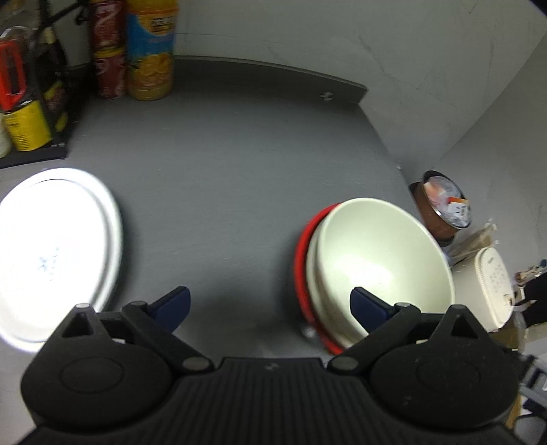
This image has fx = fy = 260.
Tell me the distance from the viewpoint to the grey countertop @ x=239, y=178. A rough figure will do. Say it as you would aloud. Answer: Thirty-three centimetres.
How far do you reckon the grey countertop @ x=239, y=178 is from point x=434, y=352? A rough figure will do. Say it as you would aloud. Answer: Thirty-one centimetres.
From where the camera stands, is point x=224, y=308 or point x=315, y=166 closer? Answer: Point x=224, y=308.
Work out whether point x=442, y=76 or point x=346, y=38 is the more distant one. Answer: Point x=442, y=76.
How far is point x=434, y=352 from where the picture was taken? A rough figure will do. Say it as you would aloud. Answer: Six centimetres.
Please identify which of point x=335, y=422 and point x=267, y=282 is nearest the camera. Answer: Point x=335, y=422.
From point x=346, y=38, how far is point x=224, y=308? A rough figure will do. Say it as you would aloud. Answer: Fifty-three centimetres.
